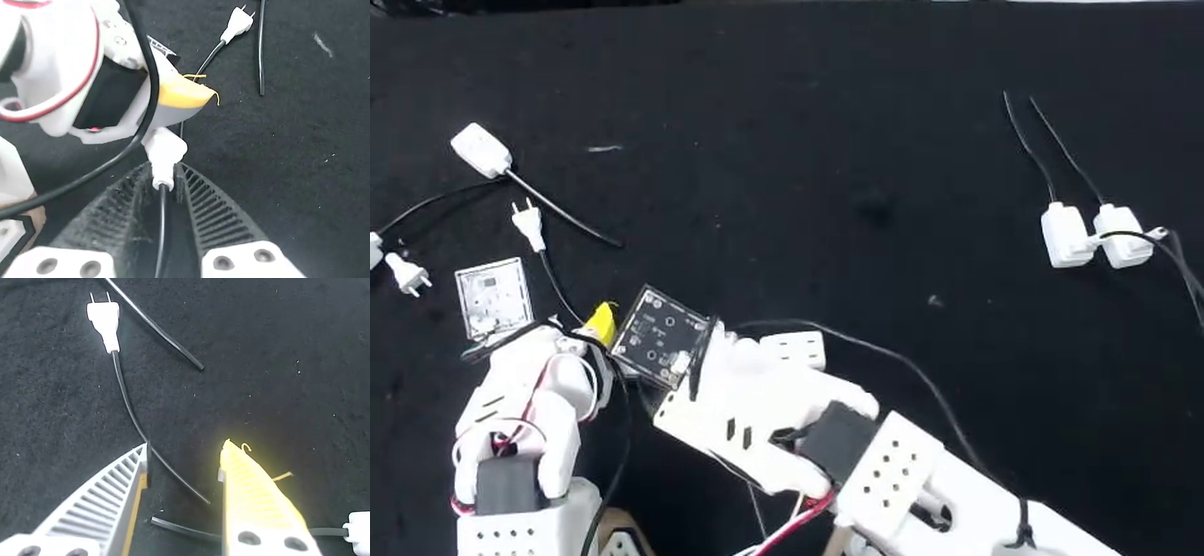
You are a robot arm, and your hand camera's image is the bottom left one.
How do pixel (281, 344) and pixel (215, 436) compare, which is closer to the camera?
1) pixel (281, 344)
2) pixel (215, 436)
2
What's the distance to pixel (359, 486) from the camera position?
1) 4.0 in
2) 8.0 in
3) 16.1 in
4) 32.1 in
2
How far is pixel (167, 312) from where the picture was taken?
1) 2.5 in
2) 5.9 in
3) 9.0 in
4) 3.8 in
3
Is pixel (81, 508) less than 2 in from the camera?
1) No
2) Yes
1
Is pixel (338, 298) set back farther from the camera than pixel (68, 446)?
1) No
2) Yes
2
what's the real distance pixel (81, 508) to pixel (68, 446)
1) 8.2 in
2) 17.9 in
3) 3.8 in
3
